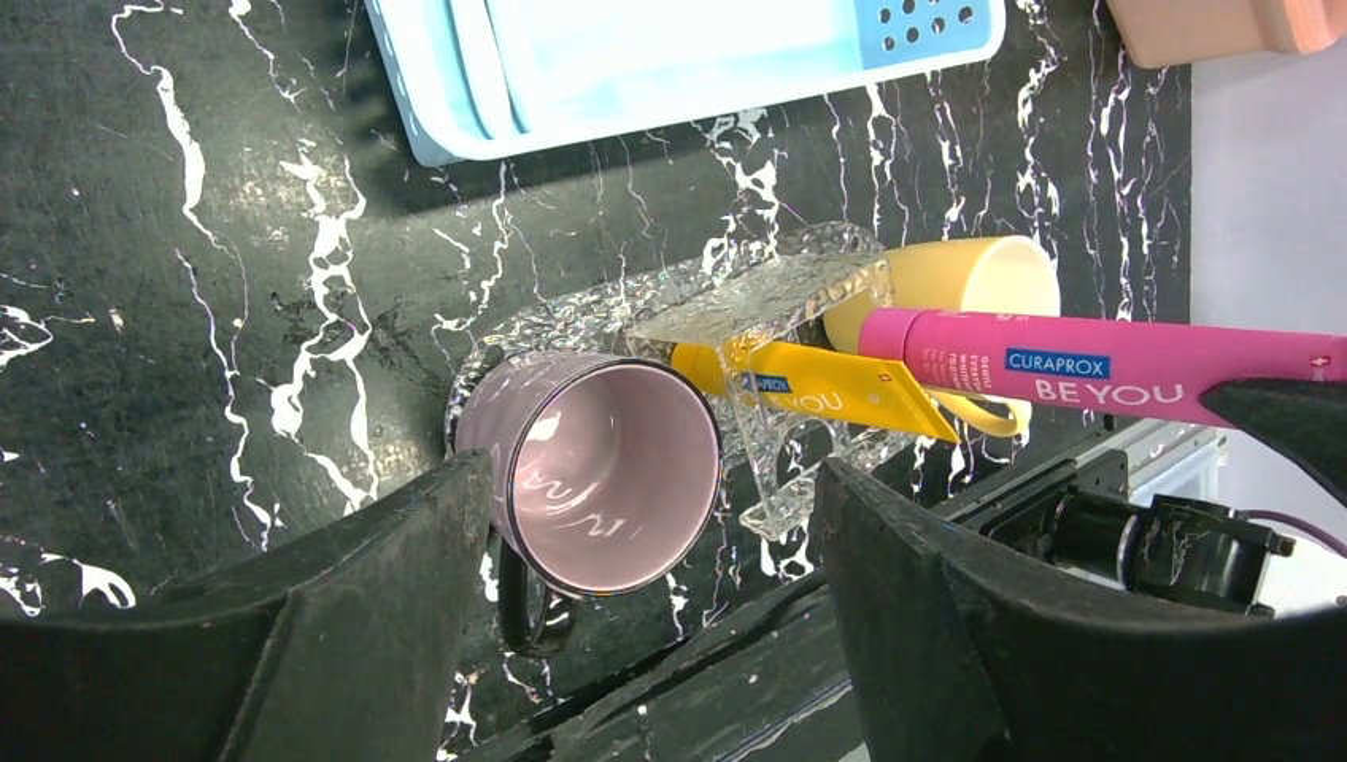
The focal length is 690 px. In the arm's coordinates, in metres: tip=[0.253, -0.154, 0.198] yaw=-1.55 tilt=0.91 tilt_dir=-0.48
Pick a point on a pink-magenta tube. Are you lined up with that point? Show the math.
Pink-magenta tube: pixel (1111, 365)
Where the gripper would land if lowered vertically: (441, 387)
Error right in the picture ≈ 0.154 m
Error up in the picture ≈ 0.017 m
Picture right, in the arm's axes = (cos(yaw), sin(yaw)) = (cos(-1.55), sin(-1.55)) = (0.021, -1.000)
Picture up, in the arm's axes = (-sin(yaw), cos(yaw)) = (1.000, 0.021)
Move = error right * picture right + error up * picture up = 0.154 * (0.021, -1.000) + 0.017 * (1.000, 0.021) = (0.020, -0.154) m
New position = tip + move = (0.253, -0.154) + (0.020, -0.154) = (0.273, -0.308) m
Distance to move = sqrt(0.020^2 + (-0.154)^2) = 0.155 m
Lined up (within 0.02 m)? 0.155 >= 0.02, so no
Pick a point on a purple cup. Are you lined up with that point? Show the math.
Purple cup: pixel (591, 421)
Where the gripper would land if lowered vertically: (441, 387)
Error right in the picture ≈ 0.063 m
Error up in the picture ≈ -0.017 m
Picture right, in the arm's axes = (cos(yaw), sin(yaw)) = (cos(-1.55), sin(-1.55)) = (0.021, -1.000)
Picture up, in the arm's axes = (-sin(yaw), cos(yaw)) = (1.000, 0.021)
Move = error right * picture right + error up * picture up = 0.063 * (0.021, -1.000) + (-0.017) * (1.000, 0.021) = (-0.016, -0.063) m
New position = tip + move = (0.253, -0.154) + (-0.016, -0.063) = (0.237, -0.217) m
Distance to move = sqrt((-0.016)^2 + (-0.063)^2) = 0.065 m
Lined up (within 0.02 m)? 0.065 >= 0.02, so no
